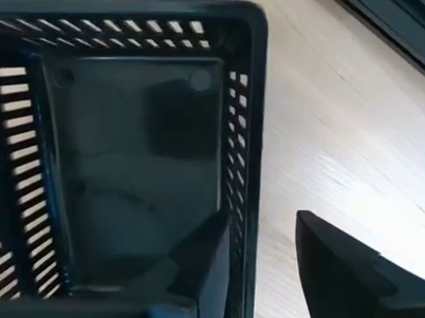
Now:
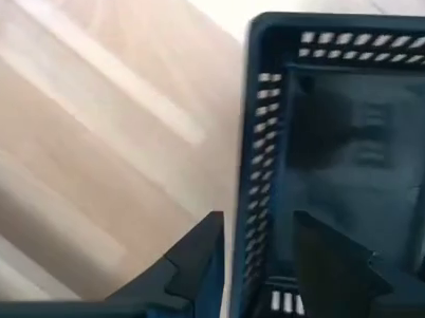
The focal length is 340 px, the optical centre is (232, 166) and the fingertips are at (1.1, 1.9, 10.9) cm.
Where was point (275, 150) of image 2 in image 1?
[39, 150]
